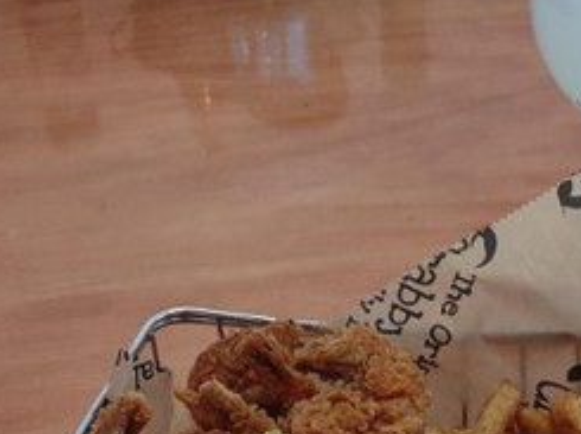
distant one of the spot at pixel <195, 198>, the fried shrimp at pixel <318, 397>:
the spot at pixel <195, 198>
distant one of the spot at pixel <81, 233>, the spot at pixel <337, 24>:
the spot at pixel <337, 24>
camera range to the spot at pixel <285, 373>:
54.0 centimetres
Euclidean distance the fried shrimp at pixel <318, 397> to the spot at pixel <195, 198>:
22.7 centimetres
